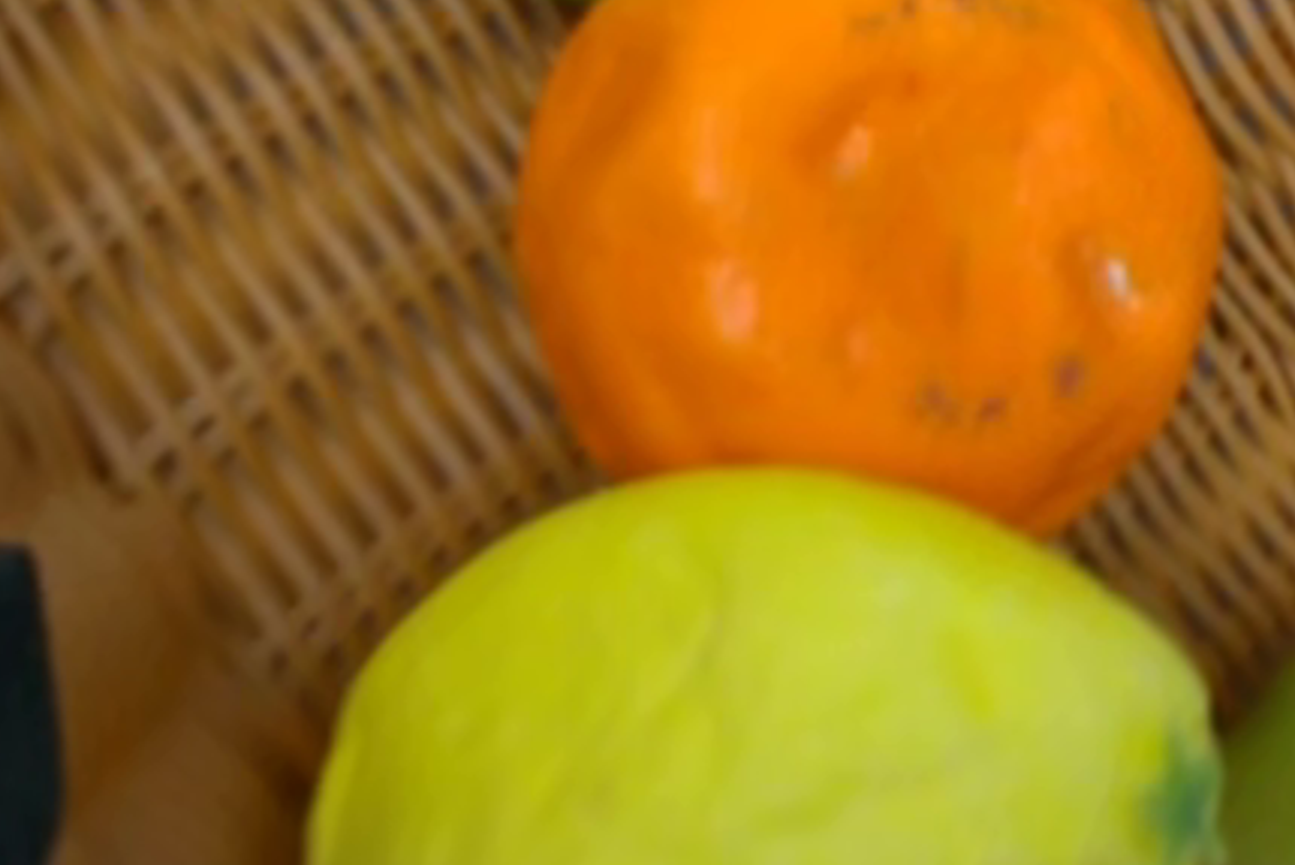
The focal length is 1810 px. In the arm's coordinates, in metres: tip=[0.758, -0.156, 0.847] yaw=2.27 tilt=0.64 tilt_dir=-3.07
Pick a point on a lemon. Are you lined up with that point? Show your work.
Lemon: at (769, 685)
Spot straight below the gripper: (551, 564)
Error right in the image ≈ 0.013 m
Error up in the image ≈ -0.008 m
Image right, in the arm's axes = (cos(yaw), sin(yaw)) = (cos(2.27), sin(2.27)) = (-0.644, 0.765)
Image up, in the arm's axes = (-sin(yaw), cos(yaw)) = (-0.765, -0.644)
Move = error right · image right + error up · image up = 0.013 · (-0.644, 0.765) + (-0.008) · (-0.765, -0.644) = (-0.002, 0.015) m
Target = tip + move = (0.758, -0.156) + (-0.002, 0.015) = (0.756, -0.141) m
Length of the move = √((-0.002)² + 0.015²) = 0.015 m
Lined up (within 0.02 m)? 0.015 < 0.02, so yes
